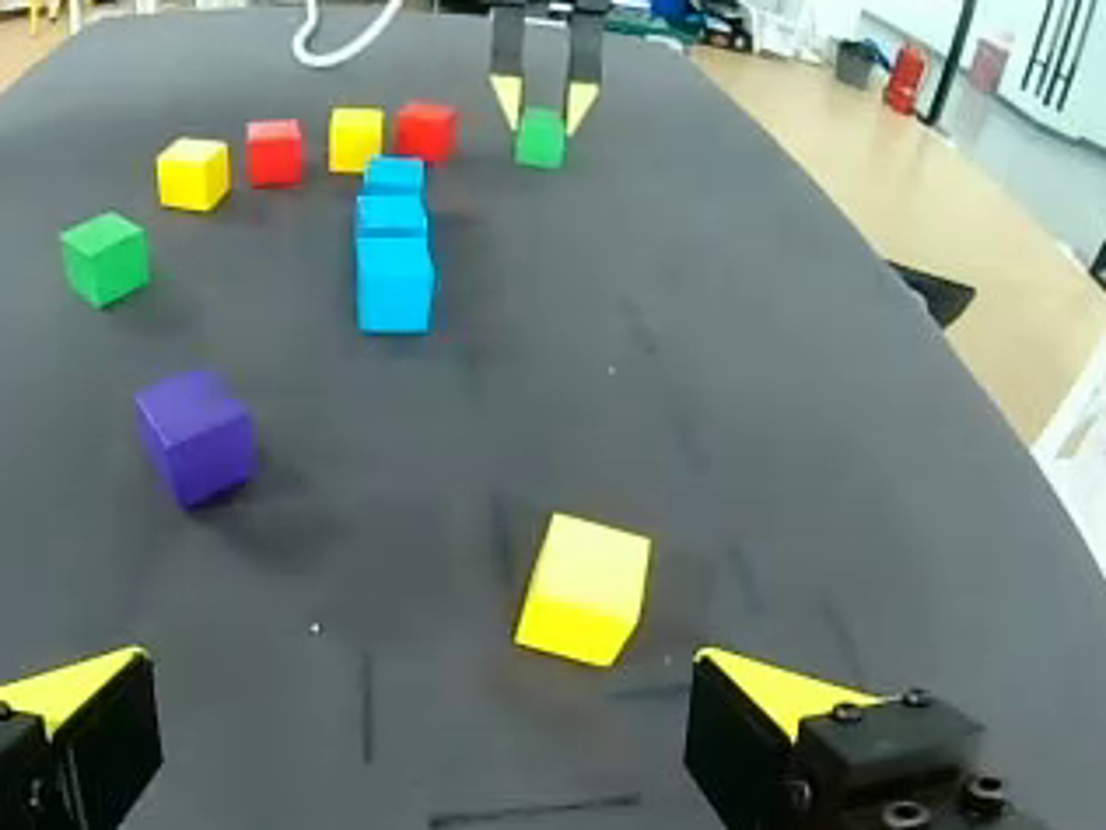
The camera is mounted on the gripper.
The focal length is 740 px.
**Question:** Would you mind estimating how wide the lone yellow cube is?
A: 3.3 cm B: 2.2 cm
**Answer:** A: 3.3 cm

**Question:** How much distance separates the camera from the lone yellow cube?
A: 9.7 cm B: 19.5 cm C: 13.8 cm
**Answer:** B: 19.5 cm

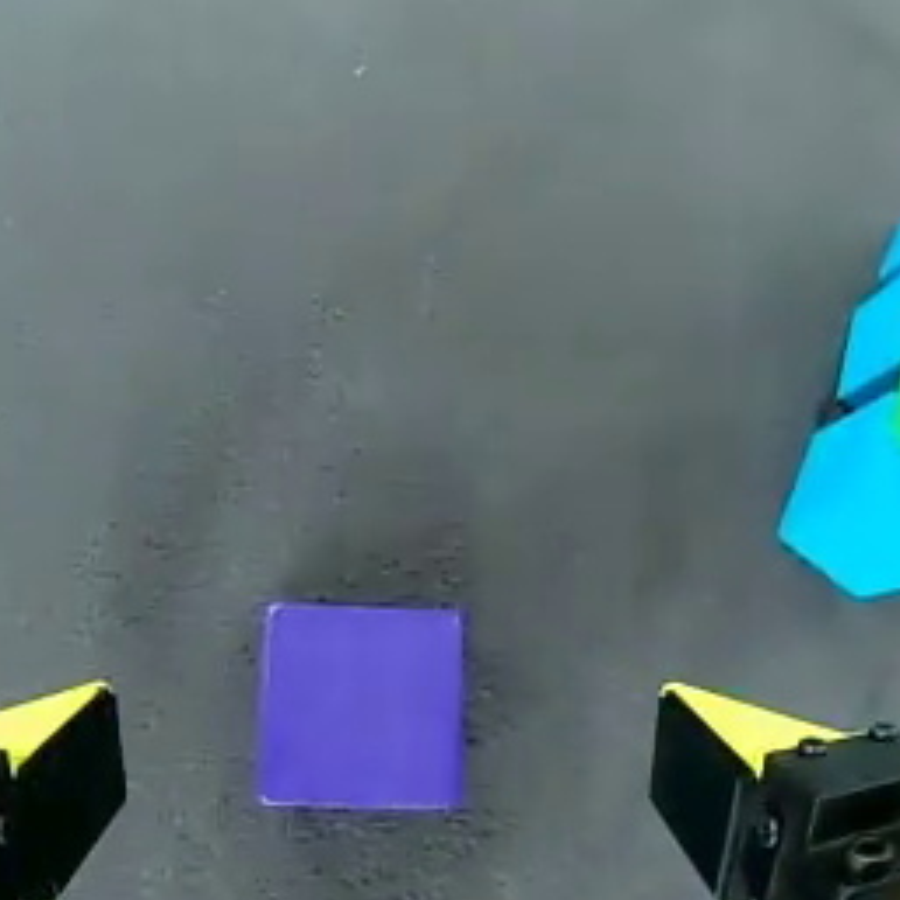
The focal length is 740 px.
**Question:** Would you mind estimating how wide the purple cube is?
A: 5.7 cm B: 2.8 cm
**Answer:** B: 2.8 cm

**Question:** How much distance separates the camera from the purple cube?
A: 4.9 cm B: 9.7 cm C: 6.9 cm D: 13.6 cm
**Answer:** B: 9.7 cm

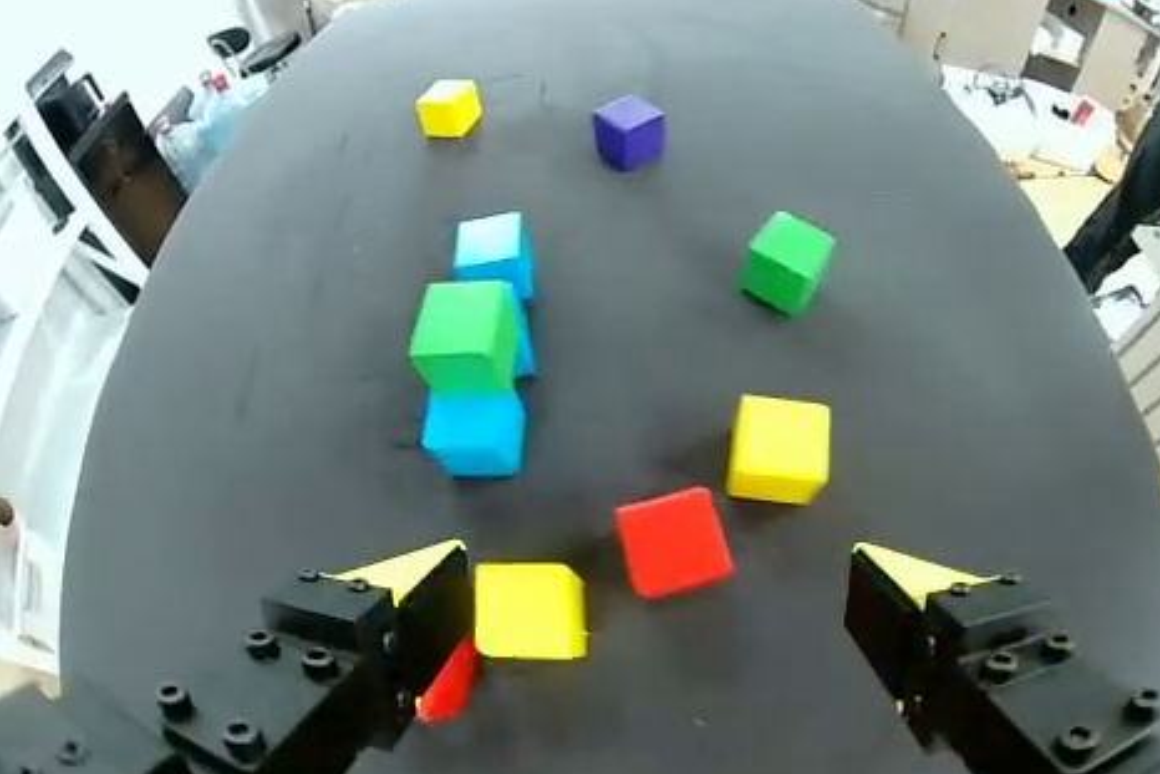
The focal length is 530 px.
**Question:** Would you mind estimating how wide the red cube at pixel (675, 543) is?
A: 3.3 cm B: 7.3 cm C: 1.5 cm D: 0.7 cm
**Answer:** A: 3.3 cm

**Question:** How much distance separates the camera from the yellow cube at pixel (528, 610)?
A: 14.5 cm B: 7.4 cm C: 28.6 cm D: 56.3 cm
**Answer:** A: 14.5 cm

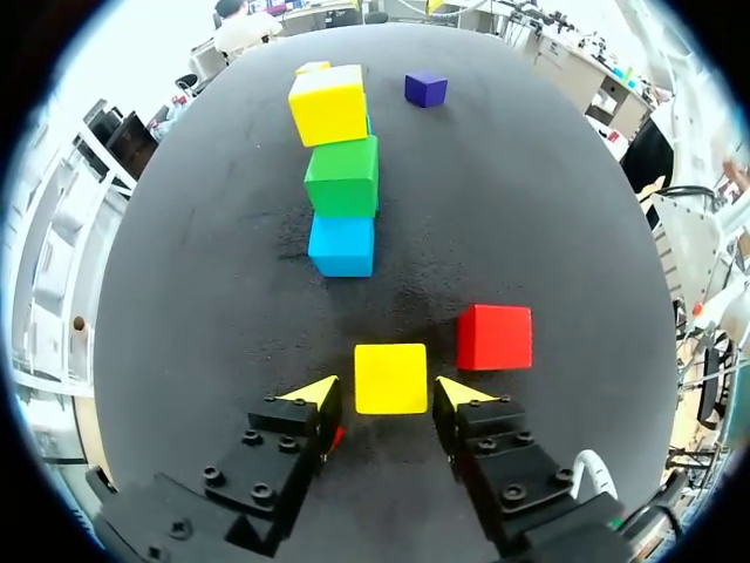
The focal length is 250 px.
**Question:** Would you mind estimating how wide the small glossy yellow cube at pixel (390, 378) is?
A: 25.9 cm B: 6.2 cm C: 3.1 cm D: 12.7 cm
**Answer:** C: 3.1 cm

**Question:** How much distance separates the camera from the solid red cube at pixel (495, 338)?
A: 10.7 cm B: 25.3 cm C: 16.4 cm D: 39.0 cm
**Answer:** A: 10.7 cm

